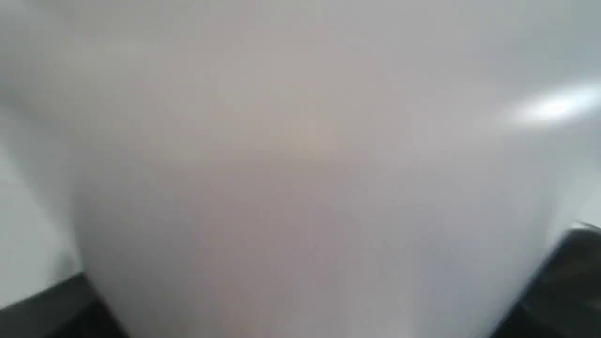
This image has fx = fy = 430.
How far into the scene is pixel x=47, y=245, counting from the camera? Somewhere near 11.5 inches.
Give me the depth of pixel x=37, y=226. Looks like 11.7 inches.
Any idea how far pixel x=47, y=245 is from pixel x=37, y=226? Around 0.7 inches, point to point.
